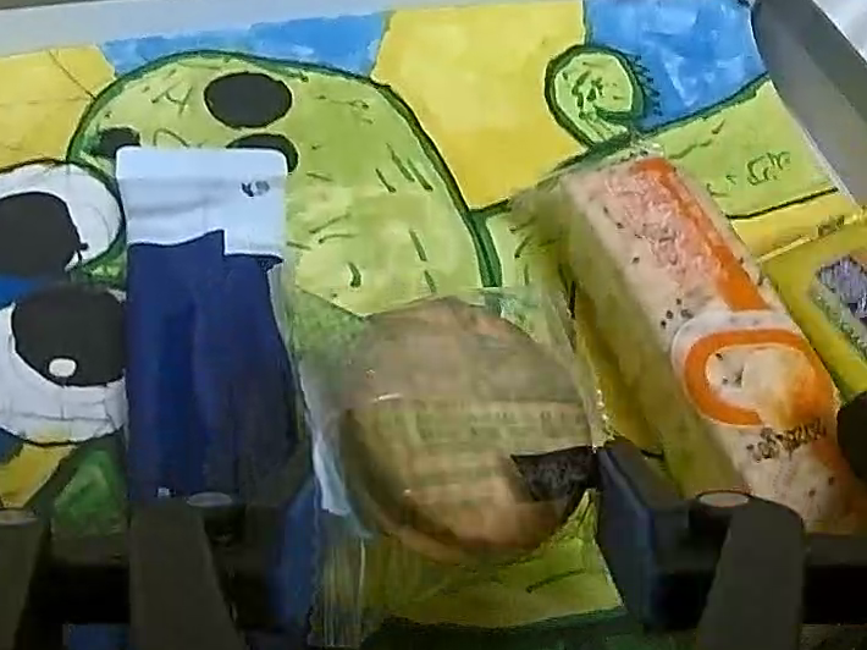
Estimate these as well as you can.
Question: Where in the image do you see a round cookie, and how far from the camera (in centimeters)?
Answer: (460, 431), 14 centimetres

